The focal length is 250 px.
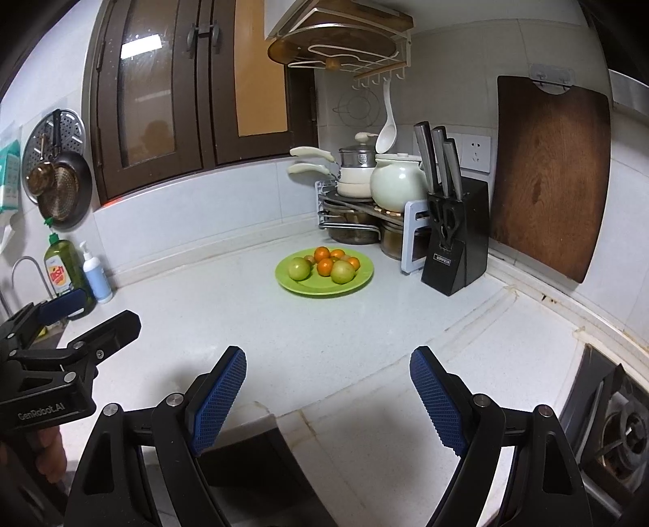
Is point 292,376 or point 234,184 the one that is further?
point 234,184

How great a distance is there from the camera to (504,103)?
1.069ft

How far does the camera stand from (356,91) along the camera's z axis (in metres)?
0.612

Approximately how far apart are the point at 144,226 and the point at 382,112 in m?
0.769

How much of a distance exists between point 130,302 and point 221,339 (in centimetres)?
35.0

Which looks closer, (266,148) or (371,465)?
(371,465)

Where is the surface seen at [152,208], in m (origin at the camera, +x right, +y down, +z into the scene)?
(-0.499, -0.201, 0.564)

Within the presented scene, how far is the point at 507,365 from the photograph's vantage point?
0.300 meters

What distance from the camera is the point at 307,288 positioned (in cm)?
50.8

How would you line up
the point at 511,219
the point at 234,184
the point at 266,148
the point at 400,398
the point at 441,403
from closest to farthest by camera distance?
1. the point at 441,403
2. the point at 400,398
3. the point at 511,219
4. the point at 234,184
5. the point at 266,148

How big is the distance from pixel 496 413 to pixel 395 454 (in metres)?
0.217

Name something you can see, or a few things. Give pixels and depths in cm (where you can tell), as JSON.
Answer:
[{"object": "apples", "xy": [299, 268], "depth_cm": 52.4}, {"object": "stove burner", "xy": [621, 430]}]

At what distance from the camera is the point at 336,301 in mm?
480

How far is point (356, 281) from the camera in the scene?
0.508 meters

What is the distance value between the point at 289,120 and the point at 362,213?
41.8cm

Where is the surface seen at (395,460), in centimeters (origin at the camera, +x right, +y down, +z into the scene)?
(7.4, 19.8, 21.3)

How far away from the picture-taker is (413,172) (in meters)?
0.470

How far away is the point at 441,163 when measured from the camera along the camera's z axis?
35.5cm
